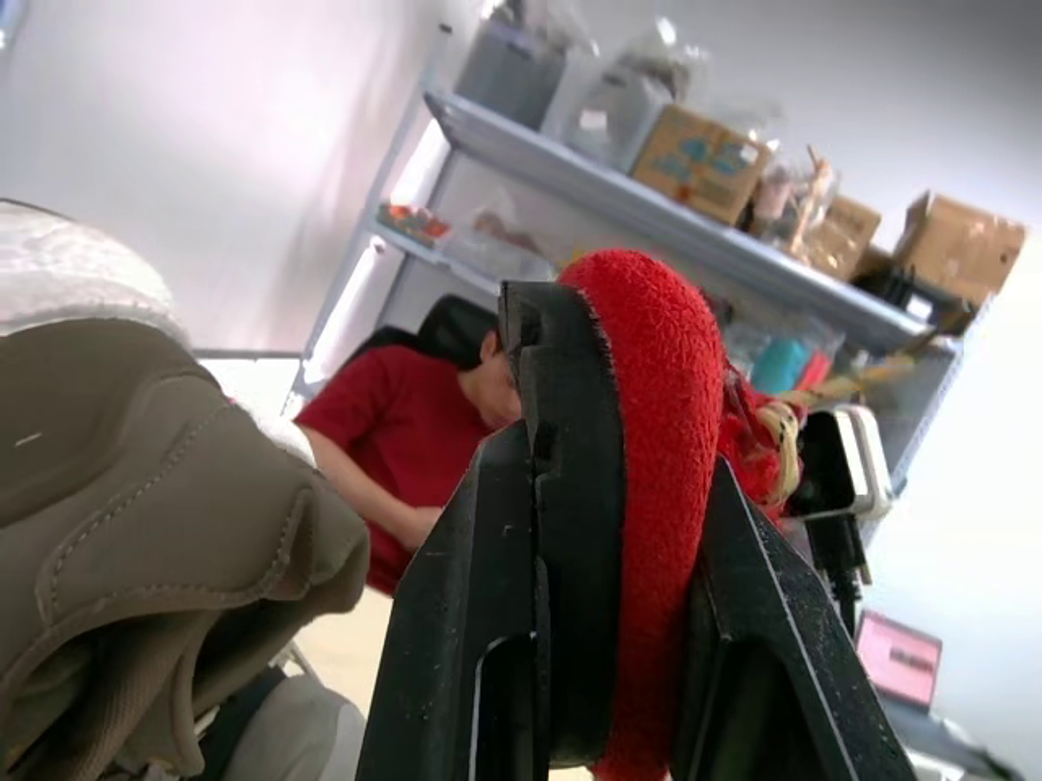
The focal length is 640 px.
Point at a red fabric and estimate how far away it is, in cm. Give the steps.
Location: (656, 321)
Edge pixels: (638, 253), (671, 742)
Span in the image = sqrt((671 - 638)^2 + (742 - 253)^2) = 490 px
Actual span ≈ 5.6 cm
Distance = focal length * actual span / span in the image = 640 * 5.6 / 490 = 7.3 cm
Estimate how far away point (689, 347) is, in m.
0.071
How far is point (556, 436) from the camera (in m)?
0.070
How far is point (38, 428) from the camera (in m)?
0.122
